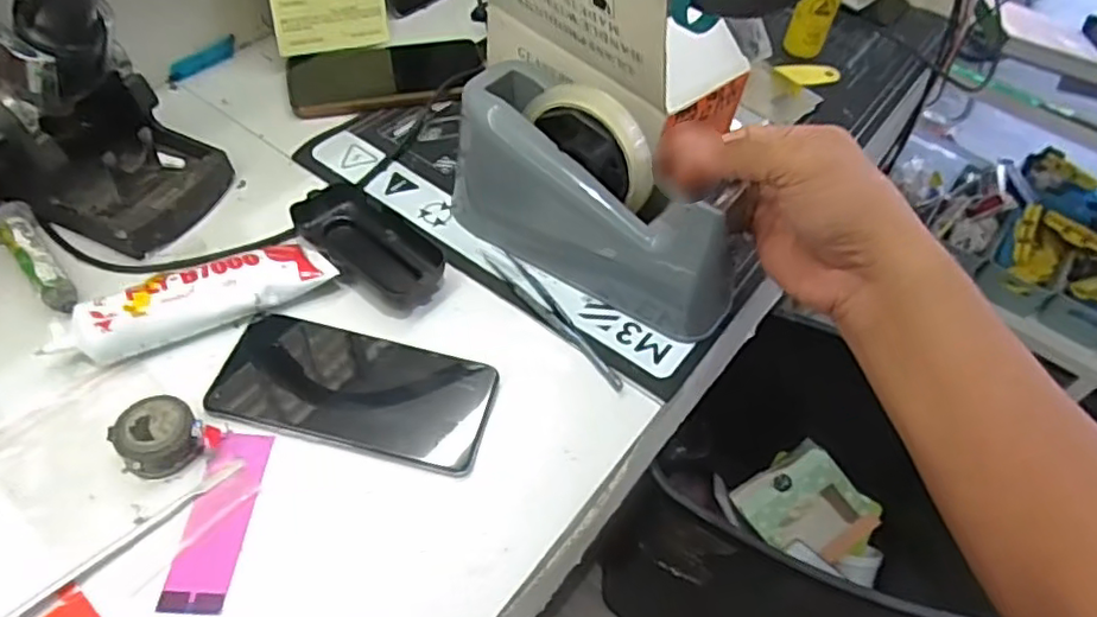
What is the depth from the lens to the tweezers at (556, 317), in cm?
46.1
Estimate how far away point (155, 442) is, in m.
0.369
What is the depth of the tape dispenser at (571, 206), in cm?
45.7
